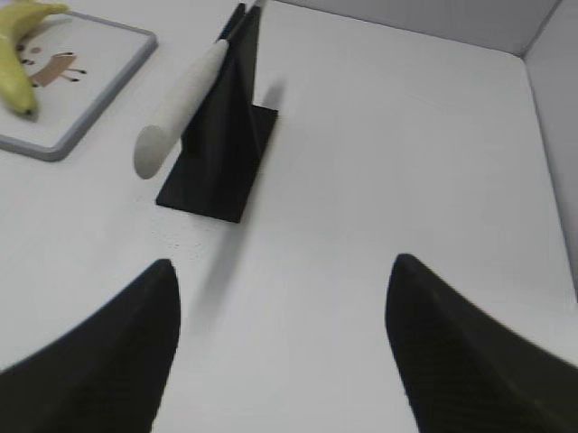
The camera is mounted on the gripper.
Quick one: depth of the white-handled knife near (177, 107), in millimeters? Its depth is about 268 mm.
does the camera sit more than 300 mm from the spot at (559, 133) yes
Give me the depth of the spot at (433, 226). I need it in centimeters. About 41.7 cm.
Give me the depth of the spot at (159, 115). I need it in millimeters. Roughly 260 mm from the viewpoint.
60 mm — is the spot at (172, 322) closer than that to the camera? no
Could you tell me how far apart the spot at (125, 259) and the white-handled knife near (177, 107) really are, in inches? I'd say 6.0 in.
